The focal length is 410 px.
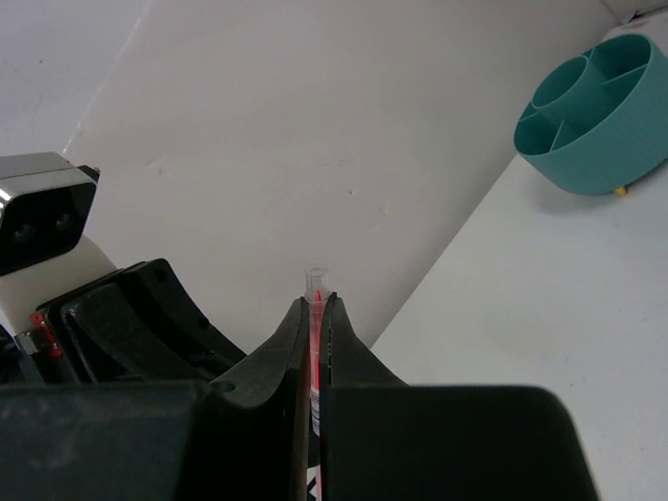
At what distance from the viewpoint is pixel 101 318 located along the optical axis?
0.550 feet

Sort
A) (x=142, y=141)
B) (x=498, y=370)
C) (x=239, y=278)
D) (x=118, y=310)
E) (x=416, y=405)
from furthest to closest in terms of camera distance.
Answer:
(x=239, y=278)
(x=142, y=141)
(x=498, y=370)
(x=118, y=310)
(x=416, y=405)

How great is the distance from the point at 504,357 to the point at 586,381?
0.095 m

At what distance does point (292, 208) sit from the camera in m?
0.638

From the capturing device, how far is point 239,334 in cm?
67.7

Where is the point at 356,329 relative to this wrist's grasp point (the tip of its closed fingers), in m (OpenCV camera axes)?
(0.040, 0.110, 0.555)

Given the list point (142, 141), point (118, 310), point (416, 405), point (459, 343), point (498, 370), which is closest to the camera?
point (416, 405)

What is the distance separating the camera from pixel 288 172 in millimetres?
623

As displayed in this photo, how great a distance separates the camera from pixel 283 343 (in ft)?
0.323

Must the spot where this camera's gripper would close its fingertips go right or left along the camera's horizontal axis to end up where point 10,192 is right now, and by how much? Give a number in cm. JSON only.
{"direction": "left", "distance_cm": 11.2}

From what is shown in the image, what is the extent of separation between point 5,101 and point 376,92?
513 millimetres

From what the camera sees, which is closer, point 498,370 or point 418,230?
point 498,370

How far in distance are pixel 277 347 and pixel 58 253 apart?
14.0 centimetres

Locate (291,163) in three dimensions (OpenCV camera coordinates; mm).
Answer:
(-67, -135, 621)

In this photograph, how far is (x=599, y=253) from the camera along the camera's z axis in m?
0.408

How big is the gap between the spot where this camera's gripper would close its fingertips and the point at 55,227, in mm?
122

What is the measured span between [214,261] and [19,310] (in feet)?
1.583

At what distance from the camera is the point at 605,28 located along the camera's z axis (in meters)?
0.637

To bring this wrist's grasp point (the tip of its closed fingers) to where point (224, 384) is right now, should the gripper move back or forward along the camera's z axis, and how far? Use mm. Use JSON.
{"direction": "back", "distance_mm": 77}

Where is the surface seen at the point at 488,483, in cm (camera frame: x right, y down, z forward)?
(1.1, 1.6, 2.8)

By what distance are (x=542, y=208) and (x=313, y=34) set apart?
391 millimetres

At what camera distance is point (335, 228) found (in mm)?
656

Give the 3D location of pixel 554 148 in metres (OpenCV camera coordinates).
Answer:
(0.216, -0.103, 0.404)

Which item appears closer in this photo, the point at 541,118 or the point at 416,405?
the point at 416,405

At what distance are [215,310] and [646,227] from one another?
571 millimetres

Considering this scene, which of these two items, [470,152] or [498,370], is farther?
[470,152]

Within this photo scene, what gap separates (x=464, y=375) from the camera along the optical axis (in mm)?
472
